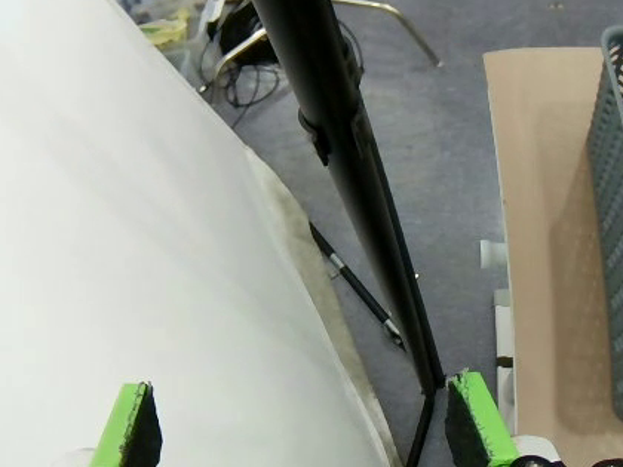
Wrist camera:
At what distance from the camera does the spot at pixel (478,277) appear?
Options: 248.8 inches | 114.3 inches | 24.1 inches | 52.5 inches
52.5 inches
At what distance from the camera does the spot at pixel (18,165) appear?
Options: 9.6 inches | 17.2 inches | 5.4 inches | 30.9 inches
17.2 inches
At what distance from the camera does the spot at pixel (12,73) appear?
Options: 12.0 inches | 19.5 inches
19.5 inches
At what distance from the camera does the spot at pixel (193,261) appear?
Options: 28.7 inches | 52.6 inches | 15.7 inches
28.7 inches
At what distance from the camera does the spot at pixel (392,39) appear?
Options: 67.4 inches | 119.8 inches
67.4 inches
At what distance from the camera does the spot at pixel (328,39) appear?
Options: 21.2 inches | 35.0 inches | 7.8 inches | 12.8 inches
7.8 inches
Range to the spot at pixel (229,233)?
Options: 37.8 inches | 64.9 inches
37.8 inches
